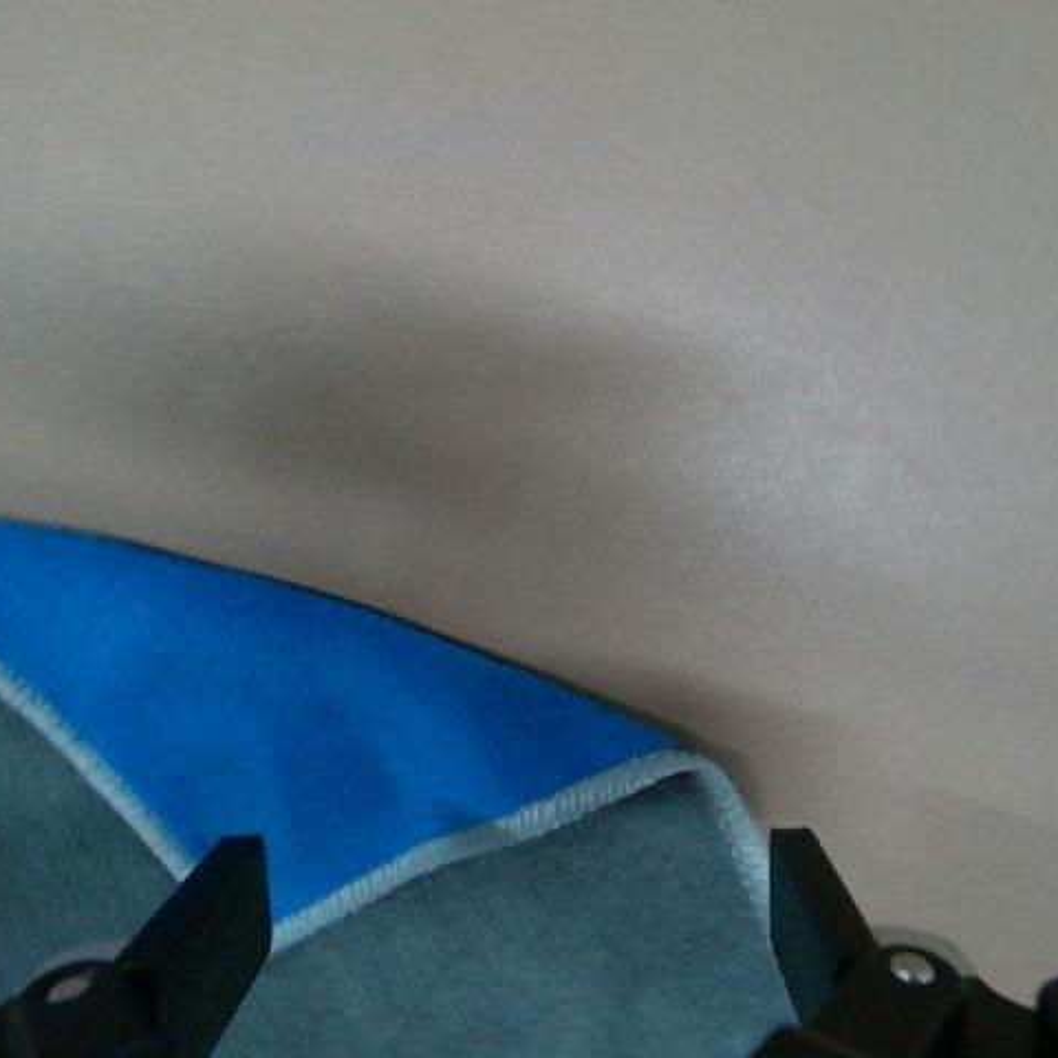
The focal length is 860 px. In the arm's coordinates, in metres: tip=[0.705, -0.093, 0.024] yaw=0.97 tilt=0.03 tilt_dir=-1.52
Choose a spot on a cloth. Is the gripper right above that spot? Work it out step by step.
Cloth: at (95, 706)
Going straight down, the gripper lands at: (523, 829)
Offset right in the image ≈ -0.095 m
Offset up in the image ≈ 0.020 m
Image right, in the arm's axes = (cos(yaw), sin(yaw)) = (cos(0.97), sin(0.97)) = (0.565, 0.825)
Image up, in the arm's axes = (-sin(yaw), cos(yaw)) = (-0.825, 0.565)
Move = offset right × image right + offset up × image up = -0.095 × (0.565, 0.825) + 0.020 × (-0.825, 0.565) = (-0.070, -0.067) m
New position = tip + move = (0.705, -0.093) + (-0.070, -0.067) = (0.635, -0.160) m
Length of the move = √((-0.070)² + (-0.067)²) = 0.097 m
Lined up (within 0.02 m)? 0.097 ≥ 0.02, so no
